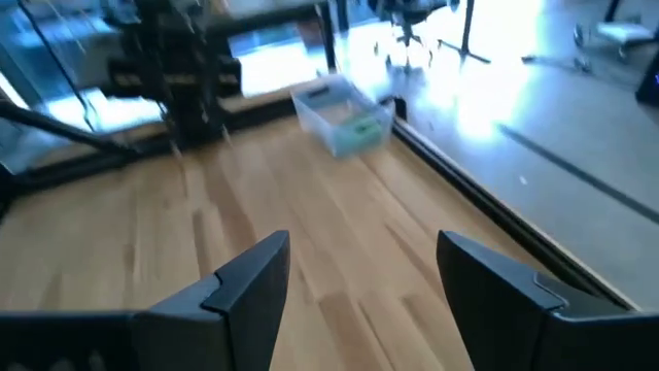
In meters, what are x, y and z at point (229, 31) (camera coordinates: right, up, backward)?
(-0.322, 0.469, -1.002)

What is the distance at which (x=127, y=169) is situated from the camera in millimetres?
681

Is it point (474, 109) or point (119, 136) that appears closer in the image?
point (119, 136)

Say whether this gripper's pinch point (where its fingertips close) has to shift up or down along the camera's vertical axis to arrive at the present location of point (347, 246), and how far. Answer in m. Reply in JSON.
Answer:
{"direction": "down", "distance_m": 0.067}

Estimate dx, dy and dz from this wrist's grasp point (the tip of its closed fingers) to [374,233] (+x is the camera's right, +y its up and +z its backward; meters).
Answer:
(0.046, -0.050, -0.381)

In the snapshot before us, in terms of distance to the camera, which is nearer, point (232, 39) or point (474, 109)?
point (232, 39)

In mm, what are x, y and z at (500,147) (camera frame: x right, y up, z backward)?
(1026, 240, -2057)

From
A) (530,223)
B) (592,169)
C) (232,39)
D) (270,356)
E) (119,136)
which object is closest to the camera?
(270,356)

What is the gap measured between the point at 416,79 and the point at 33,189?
9.142 ft

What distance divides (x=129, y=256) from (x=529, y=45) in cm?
378.1

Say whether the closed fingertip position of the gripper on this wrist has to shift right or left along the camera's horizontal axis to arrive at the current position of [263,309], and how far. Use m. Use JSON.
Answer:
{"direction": "left", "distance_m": 0.028}

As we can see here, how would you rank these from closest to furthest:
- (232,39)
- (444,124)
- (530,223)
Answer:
(530,223) → (232,39) → (444,124)

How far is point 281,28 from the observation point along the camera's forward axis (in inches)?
43.01

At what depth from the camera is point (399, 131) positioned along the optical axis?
675 mm

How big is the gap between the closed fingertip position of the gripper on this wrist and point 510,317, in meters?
0.05

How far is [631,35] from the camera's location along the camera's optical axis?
9.246 ft

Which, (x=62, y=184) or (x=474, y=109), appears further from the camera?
(x=474, y=109)

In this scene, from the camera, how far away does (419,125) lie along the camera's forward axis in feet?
7.73

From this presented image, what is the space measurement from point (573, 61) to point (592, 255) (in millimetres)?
2206

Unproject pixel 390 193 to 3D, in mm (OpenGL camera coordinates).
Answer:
(92, -11, -552)

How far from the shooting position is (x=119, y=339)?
3.6cm

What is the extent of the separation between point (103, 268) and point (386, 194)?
17.55 inches

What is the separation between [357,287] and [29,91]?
3.67 m

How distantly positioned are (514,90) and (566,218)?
4.539ft

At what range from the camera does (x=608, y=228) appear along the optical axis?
1524 mm

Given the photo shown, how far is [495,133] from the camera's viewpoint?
217.8cm

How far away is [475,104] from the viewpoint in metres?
2.49
